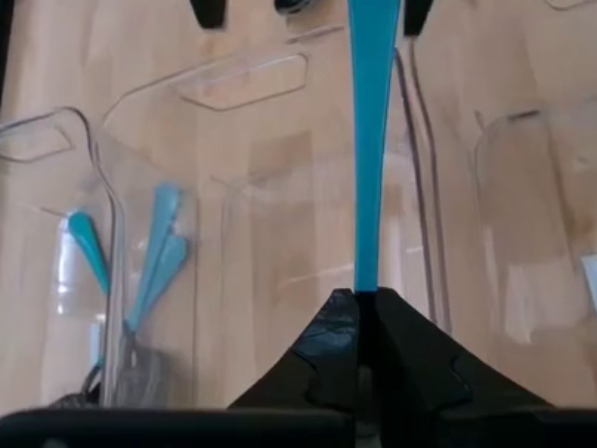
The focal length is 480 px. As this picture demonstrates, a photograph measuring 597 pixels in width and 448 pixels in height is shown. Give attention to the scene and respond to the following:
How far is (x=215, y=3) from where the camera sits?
0.125 meters

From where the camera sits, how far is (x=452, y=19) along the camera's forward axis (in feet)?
0.985

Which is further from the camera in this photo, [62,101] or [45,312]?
[62,101]

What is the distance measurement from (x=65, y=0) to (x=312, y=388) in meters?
0.558

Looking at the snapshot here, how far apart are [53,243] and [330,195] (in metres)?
0.261

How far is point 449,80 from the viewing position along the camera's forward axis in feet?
0.958

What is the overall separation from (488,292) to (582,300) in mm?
45

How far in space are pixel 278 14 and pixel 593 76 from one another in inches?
8.53

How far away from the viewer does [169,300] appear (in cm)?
34.9

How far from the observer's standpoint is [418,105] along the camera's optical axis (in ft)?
0.977

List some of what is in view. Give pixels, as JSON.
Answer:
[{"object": "spoon handle", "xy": [362, 141]}]

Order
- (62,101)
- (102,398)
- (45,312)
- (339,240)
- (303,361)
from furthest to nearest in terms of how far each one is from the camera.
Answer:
(62,101)
(45,312)
(102,398)
(339,240)
(303,361)

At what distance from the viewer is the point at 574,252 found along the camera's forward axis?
0.787 ft

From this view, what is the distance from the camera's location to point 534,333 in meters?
0.239

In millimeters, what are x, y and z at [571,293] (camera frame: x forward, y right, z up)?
(236, 138, -35)

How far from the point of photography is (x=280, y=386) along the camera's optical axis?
2.49 inches

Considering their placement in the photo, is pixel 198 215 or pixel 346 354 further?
pixel 198 215

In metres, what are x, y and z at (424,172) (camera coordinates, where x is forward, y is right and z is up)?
(0.286, 0.076, 0.031)
